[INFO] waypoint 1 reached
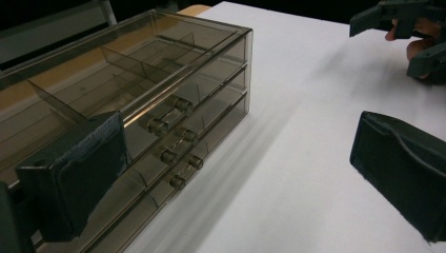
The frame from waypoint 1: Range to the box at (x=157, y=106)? Approximately 147 millimetres
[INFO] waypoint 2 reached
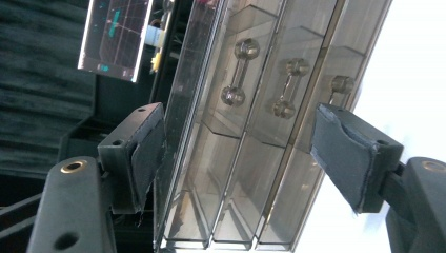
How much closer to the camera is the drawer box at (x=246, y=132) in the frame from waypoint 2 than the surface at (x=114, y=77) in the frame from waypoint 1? 94 millimetres
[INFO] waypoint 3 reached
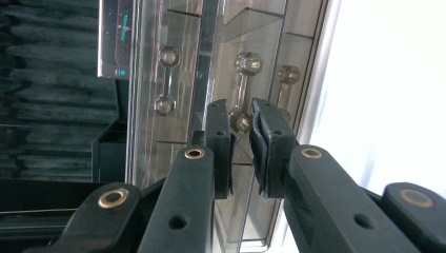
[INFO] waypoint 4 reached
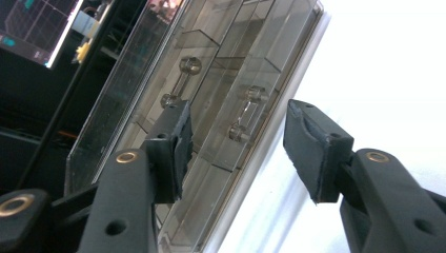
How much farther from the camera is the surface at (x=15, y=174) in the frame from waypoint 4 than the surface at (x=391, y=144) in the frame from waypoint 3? 1093 millimetres
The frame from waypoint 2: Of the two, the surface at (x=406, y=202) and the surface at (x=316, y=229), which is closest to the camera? The surface at (x=406, y=202)
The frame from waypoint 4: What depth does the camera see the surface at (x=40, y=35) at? Approximately 1171 millimetres
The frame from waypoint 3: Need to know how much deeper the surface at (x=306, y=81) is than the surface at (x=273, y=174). Approximately 65 millimetres
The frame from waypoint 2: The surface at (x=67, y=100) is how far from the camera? Approximately 1632 millimetres
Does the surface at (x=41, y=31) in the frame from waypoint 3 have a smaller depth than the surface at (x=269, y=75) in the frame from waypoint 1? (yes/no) No
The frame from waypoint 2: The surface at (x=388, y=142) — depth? Approximately 69 millimetres
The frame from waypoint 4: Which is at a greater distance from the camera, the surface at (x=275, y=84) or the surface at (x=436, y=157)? The surface at (x=275, y=84)
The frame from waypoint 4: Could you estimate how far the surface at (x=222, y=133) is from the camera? Approximately 167 millimetres
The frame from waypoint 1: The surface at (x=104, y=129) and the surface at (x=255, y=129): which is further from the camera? The surface at (x=255, y=129)
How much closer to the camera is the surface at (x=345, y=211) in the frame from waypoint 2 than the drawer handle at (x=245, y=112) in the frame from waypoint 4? 30 millimetres
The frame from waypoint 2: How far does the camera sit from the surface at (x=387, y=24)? Approximately 141 millimetres
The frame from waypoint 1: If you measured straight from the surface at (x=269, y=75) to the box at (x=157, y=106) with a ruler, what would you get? Approximately 235 millimetres
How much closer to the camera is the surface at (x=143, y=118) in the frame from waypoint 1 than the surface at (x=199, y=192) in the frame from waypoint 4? 29 millimetres
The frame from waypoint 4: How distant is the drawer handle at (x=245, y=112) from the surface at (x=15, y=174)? Approximately 1515 millimetres
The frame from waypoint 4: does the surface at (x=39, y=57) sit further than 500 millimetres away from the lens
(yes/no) Yes
